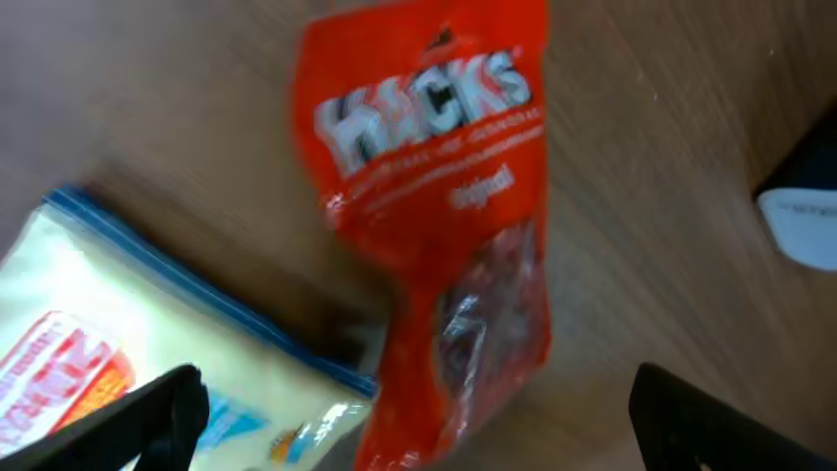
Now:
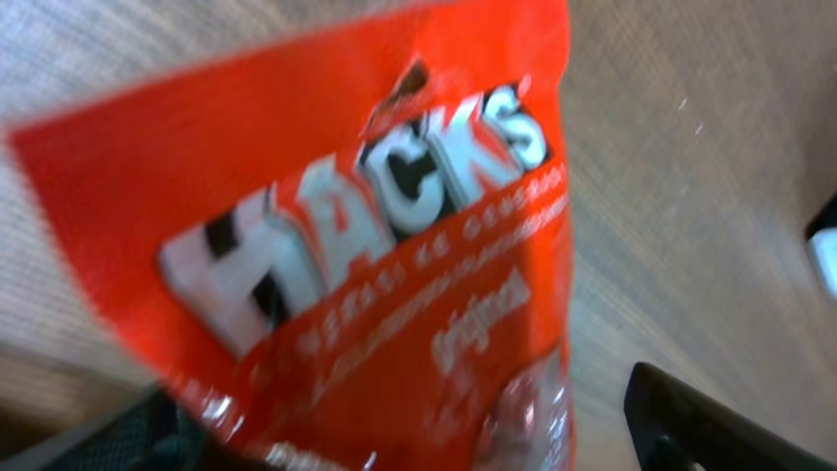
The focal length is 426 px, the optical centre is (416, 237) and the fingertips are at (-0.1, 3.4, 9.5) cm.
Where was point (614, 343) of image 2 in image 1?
[588, 269]
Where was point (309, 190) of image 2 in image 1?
[382, 94]
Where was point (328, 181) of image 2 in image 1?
[392, 91]
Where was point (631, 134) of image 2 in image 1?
[599, 96]
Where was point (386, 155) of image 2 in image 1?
[425, 83]
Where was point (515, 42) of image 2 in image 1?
[512, 22]
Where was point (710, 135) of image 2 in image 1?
[664, 103]
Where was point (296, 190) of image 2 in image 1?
[375, 93]
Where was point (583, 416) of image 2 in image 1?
[561, 336]
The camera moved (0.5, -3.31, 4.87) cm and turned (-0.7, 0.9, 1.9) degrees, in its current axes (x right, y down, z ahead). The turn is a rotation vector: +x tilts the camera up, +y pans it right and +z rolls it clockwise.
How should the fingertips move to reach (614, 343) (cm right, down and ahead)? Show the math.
In image 1: (588, 269)
Lens distortion: small
Corrected for the turn = (588, 269) rotated by (0.7, -0.9, -1.9) degrees = (581, 258)
Parallax in y = 258 − 343 = -85 px
Pixels from centre = 258 − 237 = 21 px
Depth = (focal length × move down − pixels from centre × move ahead) / parallax = (426 × (-3.31) − 21 × 4.87) / (-85) = (-1410.06 − 102.27) / (-85) = -1512.33 / (-85) = 17.8 cm
Right of the camera = (x − centre x) × depth / focal length = (614 − 416) × 17.8 / 426 = 8.3 cm
Down from the camera = (y − centre y) × depth / focal length = (343 − 237) × 17.8 / 426 = 4.4 cm
From the fingertips = (right, down, depth) − fingertips = (8.3, 4.4, 17.8) − (-0.1, 3.4, 9.5) = (8.4, 1.0, 8.3) cm
Between the fingers? no
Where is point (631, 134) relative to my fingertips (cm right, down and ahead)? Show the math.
In image 1: (599, 96)
Lens distortion: small
Corrected for the turn = (599, 96) rotated by (0.7, -0.9, -1.9) degrees = (587, 85)
Parallax in y = 85 − 134 = -49 px
Pixels from centre = 85 − 237 = -152 px
Depth = (focal length × move down − pixels from centre × move ahead) / parallax = (426 × (-3.31) − (-152) × 4.87) / (-49) = (-1410.06 − (-740.24)) / (-49) = -669.82 / (-49) = 13.7 cm
Right of the camera = (x − centre x) × depth / focal length = (631 − 416) × 13.7 / 426 = 6.9 cm
Down from the camera = (y − centre y) × depth / focal length = (134 − 237) × 13.7 / 426 = -3.3 cm
From the fingertips = (right, down, depth) − fingertips = (6.9, -3.3, 13.7) − (-0.1, 3.4, 9.5) = (7.0, -6.7, 4.2) cm
Between the fingers? no
